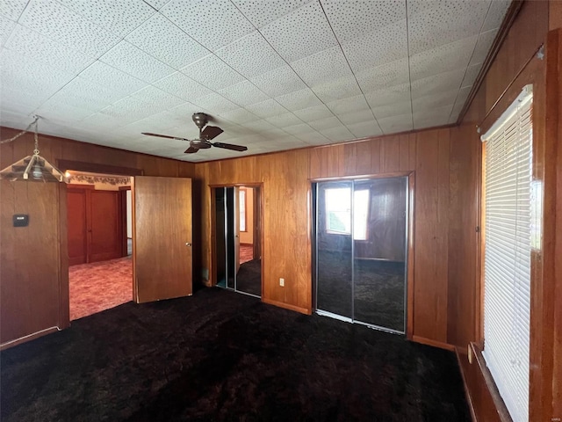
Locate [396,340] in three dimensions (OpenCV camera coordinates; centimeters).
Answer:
(137, 153, 268)

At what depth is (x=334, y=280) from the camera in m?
4.27

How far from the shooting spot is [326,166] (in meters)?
3.25

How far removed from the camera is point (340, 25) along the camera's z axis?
1104 millimetres

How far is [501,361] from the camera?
119cm

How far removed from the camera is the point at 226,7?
996 millimetres

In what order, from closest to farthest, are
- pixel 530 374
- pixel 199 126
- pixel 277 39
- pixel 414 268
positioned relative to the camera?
pixel 530 374, pixel 277 39, pixel 199 126, pixel 414 268

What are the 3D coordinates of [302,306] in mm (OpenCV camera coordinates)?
(326, 1444, 3432)

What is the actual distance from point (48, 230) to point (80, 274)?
120 inches

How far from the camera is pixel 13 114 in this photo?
220 centimetres

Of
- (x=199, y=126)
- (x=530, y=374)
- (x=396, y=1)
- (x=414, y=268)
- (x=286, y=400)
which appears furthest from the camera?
(x=414, y=268)

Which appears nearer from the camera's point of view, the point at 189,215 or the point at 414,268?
the point at 414,268

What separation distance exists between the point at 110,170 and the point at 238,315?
114 inches

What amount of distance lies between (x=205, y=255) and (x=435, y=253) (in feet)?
12.8

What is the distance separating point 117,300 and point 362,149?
179 inches

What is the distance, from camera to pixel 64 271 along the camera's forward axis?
2.96 meters

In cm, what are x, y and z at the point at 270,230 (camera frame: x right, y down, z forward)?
(-18, 33, 376)

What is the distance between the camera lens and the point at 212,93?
1.79 meters

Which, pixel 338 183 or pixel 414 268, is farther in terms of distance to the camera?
pixel 338 183

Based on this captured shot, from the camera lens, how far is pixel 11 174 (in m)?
2.23

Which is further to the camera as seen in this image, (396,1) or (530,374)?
(396,1)

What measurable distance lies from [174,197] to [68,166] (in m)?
1.41

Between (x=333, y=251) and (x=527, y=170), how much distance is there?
331 centimetres
